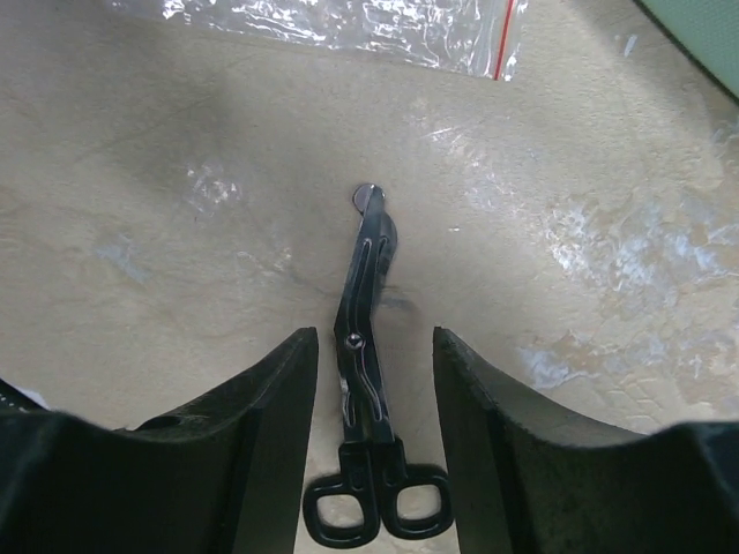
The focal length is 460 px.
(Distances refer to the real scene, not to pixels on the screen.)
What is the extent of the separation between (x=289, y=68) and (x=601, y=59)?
10.2 cm

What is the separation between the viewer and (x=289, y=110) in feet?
0.488

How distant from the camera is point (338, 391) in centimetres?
17.5

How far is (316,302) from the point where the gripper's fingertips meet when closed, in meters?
0.029

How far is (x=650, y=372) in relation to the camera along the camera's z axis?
17.6cm

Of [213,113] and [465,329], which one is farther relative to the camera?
[465,329]

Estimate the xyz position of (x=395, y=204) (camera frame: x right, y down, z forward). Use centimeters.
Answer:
(0.6, -2.7, 15.8)

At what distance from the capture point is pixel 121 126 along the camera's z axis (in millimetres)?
149

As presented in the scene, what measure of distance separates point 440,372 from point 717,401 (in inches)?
5.06

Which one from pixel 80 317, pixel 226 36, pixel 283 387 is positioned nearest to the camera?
pixel 283 387

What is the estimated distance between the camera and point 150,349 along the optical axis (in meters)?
0.168

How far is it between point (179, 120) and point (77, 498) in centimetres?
13.9

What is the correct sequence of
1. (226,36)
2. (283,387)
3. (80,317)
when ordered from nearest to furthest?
(283,387)
(226,36)
(80,317)

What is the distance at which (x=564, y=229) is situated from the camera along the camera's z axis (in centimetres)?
16.1

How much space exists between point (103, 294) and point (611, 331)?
18.9 cm

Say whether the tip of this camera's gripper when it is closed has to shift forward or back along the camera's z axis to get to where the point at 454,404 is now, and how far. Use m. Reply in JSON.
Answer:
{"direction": "back", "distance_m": 0.040}

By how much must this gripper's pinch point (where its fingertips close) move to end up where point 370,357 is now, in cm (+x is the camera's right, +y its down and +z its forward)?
(-0.2, 0.9, 1.9)

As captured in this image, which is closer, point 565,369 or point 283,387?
point 283,387

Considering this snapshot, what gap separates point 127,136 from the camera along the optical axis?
5.89 inches

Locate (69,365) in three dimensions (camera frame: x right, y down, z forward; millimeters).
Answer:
(-116, 31, 169)

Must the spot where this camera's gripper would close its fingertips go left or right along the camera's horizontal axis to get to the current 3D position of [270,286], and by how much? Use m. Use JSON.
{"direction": "left", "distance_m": 0.037}

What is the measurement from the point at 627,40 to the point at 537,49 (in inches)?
1.17

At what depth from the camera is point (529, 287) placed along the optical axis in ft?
0.545

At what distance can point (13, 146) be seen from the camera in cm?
14.9

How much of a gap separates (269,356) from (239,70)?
3.69 inches

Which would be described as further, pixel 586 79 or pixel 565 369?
pixel 565 369

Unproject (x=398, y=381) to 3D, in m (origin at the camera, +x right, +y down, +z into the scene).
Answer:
(0.008, 0.037, 0.174)
